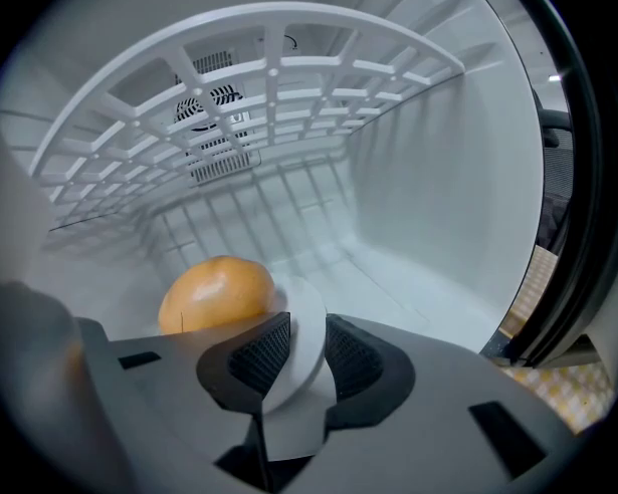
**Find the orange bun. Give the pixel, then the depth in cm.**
<218, 293>, 8.0 cm

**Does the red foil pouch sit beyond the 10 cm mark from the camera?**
no red foil pouch in view

